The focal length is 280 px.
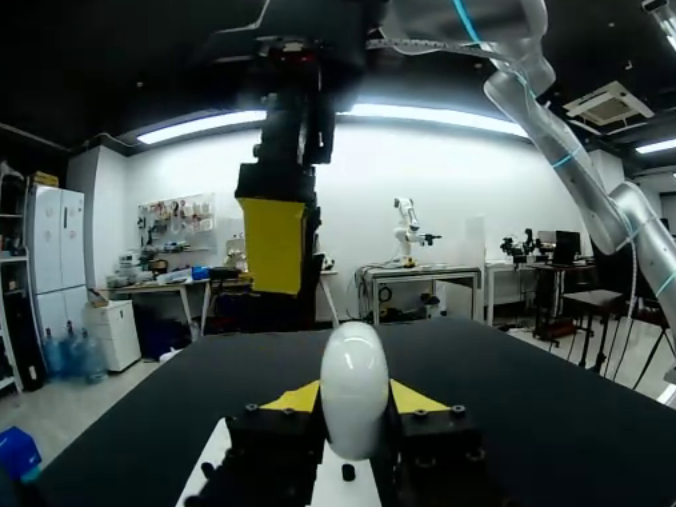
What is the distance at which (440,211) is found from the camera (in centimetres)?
314.6

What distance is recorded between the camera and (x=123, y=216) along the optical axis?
3035mm

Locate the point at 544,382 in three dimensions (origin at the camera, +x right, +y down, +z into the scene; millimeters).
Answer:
(280, 171, 276)

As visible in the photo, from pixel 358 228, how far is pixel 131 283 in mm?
2660

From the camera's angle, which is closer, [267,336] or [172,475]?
[172,475]

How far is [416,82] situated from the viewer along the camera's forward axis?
2.788 metres

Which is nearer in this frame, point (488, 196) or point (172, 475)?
point (172, 475)

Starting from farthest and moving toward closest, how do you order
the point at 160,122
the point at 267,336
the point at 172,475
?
the point at 160,122 > the point at 267,336 > the point at 172,475

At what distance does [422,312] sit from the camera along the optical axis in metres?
3.046

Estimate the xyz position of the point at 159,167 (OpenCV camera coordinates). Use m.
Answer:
(-2.370, -1.178, 3.062)

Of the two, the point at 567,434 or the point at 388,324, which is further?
the point at 388,324

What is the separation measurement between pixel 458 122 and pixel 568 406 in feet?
11.058

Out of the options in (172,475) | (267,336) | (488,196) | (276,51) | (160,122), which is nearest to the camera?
(276,51)

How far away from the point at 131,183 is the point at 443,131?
4229 mm

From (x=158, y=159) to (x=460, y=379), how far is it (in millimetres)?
4040

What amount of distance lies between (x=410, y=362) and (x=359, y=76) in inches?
16.31

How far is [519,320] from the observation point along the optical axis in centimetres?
287.2

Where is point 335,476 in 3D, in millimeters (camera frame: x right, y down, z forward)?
(-6, 178, 174)

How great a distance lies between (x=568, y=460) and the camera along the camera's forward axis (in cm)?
12.9

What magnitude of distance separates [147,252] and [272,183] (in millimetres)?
3806

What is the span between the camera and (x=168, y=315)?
9.268 ft

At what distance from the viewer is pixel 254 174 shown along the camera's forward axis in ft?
0.301

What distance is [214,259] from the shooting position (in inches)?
119.87
